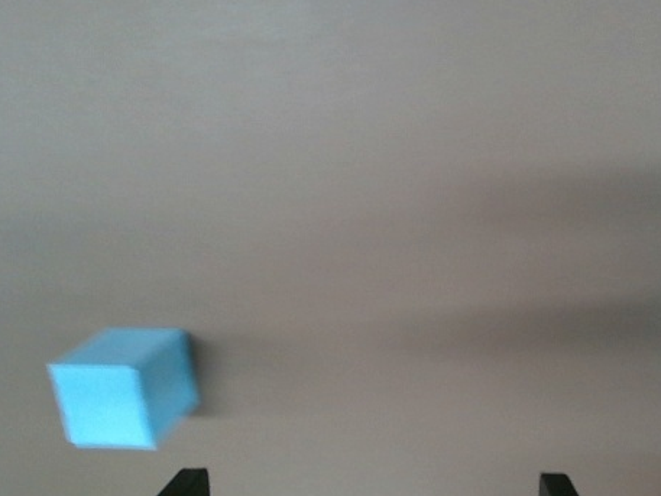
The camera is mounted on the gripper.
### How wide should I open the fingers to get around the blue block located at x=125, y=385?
Approx. 0.091 meters

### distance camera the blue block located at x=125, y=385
Approx. 0.352 meters

